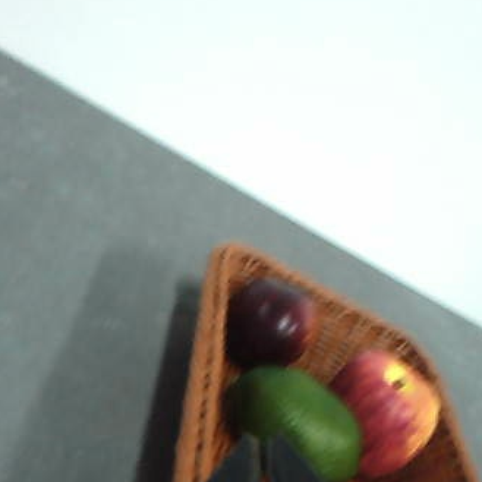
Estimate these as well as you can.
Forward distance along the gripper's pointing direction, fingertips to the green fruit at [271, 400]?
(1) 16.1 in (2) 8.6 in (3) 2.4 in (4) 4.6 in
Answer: (2) 8.6 in
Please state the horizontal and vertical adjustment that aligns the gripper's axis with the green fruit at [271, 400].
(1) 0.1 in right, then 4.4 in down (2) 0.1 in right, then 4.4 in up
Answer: (1) 0.1 in right, then 4.4 in down
